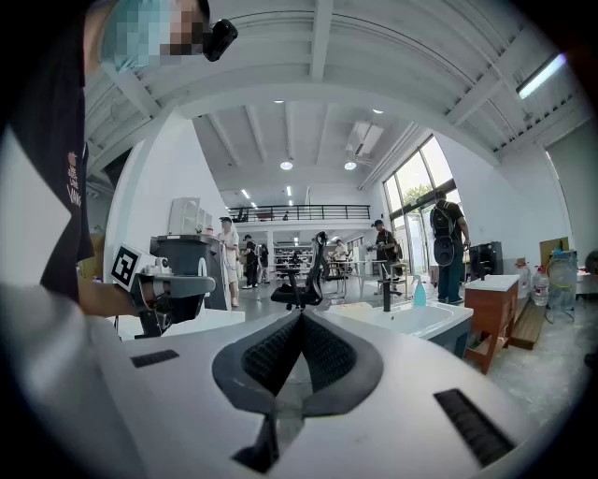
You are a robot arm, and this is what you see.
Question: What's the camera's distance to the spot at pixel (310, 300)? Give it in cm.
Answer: about 147.0 cm

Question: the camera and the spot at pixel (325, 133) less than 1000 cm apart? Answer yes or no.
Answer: yes

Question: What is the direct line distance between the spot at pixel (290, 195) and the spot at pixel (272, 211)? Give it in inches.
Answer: about 52.8 in

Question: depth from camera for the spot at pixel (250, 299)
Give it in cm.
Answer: about 290.9 cm

